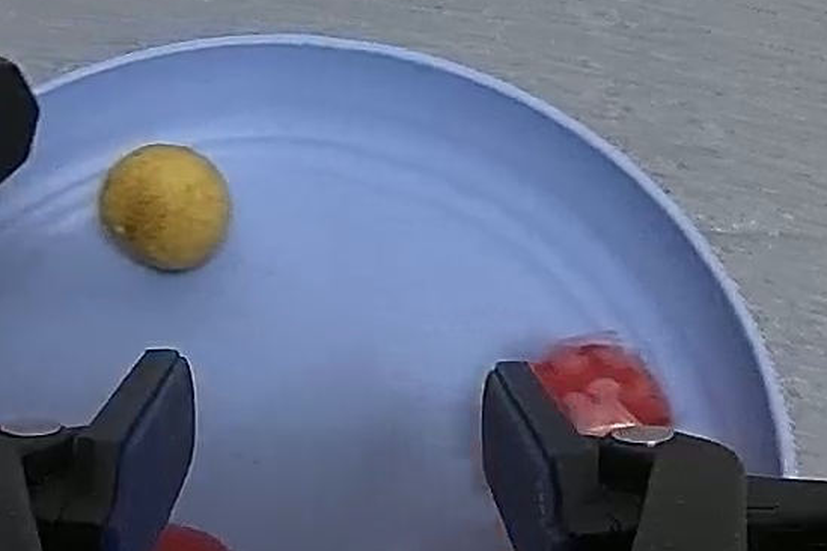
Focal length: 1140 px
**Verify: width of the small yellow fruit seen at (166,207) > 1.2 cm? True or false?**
true

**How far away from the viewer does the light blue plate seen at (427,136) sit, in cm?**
24.3 cm

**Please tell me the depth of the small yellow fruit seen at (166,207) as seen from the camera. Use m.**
0.228 m

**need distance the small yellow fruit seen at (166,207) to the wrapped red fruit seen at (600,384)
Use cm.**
9.3 cm

